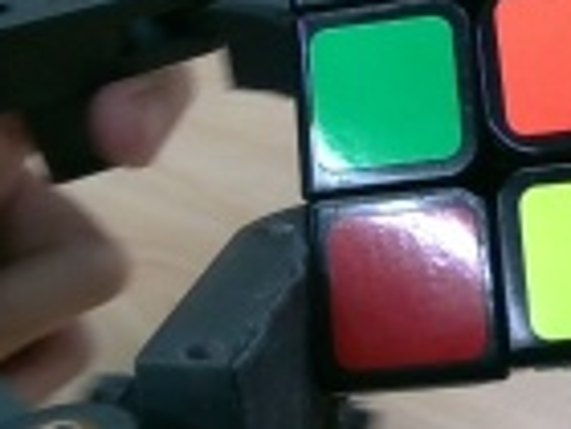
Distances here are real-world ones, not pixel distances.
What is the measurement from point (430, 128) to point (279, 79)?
0.306ft

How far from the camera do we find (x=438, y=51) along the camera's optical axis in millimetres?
89

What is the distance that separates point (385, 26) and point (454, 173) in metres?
0.02

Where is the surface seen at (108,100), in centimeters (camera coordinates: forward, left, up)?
(17.9, 3.1, 2.1)

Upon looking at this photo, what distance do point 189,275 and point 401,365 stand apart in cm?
25.5

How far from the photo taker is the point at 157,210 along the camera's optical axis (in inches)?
14.80

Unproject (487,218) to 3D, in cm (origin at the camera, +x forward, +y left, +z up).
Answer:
(8.4, -1.9, 0.0)

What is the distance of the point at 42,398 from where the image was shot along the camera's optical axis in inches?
8.99

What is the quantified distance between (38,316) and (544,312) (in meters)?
0.15

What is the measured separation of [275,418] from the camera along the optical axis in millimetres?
78

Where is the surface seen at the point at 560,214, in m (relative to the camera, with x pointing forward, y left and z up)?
(0.081, -0.026, 0.000)

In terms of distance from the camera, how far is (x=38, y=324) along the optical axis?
0.690 feet

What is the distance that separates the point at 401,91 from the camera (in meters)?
0.09

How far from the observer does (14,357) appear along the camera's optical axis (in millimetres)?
222

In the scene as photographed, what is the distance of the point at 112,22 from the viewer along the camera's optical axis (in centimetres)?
16.6

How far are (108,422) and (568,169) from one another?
45mm

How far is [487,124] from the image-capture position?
0.09 m
